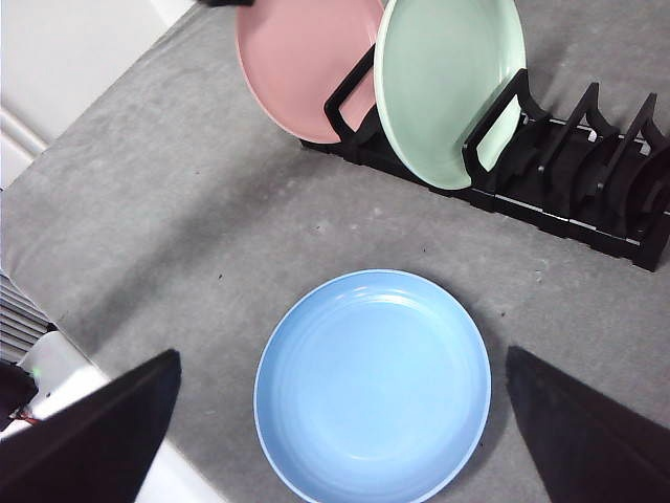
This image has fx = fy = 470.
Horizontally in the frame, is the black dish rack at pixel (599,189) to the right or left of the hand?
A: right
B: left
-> A
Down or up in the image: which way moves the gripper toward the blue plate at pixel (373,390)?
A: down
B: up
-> A
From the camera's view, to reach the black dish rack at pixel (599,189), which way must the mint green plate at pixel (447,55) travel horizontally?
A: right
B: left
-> A
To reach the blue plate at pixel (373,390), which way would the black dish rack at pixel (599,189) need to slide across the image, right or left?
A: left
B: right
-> A
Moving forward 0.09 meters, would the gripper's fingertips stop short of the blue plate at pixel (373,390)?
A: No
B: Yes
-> B
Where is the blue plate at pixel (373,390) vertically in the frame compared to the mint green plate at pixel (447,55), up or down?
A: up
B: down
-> B
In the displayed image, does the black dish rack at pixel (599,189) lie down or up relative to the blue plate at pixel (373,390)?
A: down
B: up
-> B
